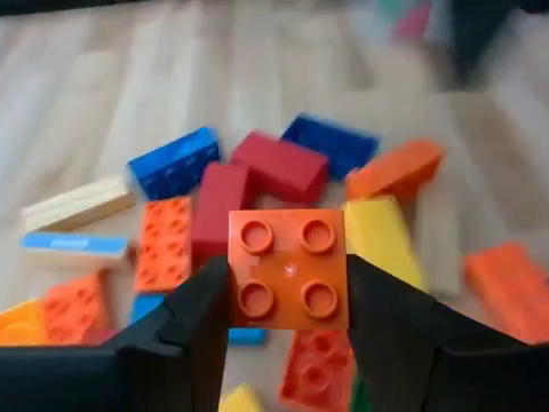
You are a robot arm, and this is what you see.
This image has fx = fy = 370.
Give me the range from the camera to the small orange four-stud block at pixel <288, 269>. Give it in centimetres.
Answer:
9.8 cm.
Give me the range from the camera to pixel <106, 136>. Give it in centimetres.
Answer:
31.5 cm.
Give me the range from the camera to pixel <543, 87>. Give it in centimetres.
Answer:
32.2 cm.
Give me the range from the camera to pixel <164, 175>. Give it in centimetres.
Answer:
25.1 cm.
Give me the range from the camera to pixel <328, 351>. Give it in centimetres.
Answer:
18.4 cm.
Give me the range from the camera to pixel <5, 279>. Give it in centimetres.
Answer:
23.6 cm.
